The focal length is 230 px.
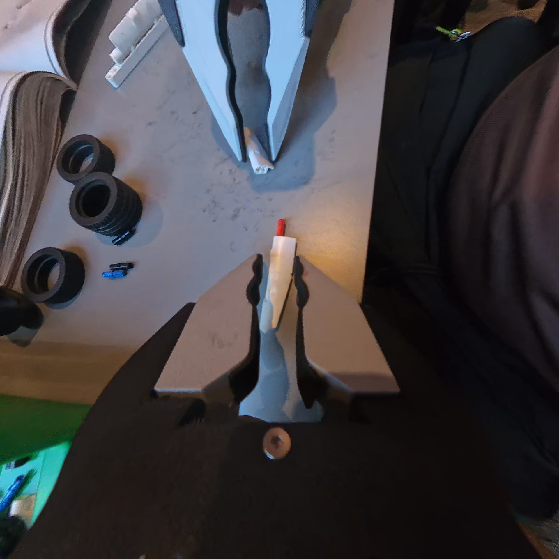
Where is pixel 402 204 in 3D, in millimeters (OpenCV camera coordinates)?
(131, -79, 250)

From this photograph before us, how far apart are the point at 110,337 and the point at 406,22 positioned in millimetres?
951

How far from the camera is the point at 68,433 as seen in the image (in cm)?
11.0

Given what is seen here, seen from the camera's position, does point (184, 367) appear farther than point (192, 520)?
Yes

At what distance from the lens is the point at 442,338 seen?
220mm

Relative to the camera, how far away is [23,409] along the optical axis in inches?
5.71

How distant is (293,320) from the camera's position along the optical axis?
5.91 inches

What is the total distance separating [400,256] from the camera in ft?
0.825

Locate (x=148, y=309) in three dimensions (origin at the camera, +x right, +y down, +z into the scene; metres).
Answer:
(-0.096, 0.022, 0.171)

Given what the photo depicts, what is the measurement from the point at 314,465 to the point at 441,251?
0.245m

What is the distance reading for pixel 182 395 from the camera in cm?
6.3

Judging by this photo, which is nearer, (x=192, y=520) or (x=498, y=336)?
(x=192, y=520)

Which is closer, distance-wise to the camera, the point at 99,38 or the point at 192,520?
the point at 192,520

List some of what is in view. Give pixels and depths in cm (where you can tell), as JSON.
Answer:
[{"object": "black tyres", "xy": [104, 205]}, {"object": "grey table", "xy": [187, 181], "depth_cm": 18.3}]

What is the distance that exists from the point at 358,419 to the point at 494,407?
0.721 feet

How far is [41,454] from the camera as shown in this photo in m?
0.165

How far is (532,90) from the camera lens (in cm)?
15.7

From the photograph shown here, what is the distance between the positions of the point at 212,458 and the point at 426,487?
4.1cm
